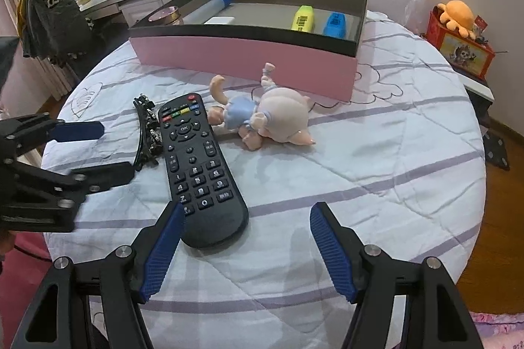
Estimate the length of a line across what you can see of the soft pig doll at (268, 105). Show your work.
True span ≈ 7.7 cm
Edge pixels: (207, 111), (309, 102)
Span in pixels = √((309 − 207)² + (111 − 102)²) = 102 px
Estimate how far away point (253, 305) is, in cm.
10.5
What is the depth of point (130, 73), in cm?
27.6
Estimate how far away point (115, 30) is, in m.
1.190
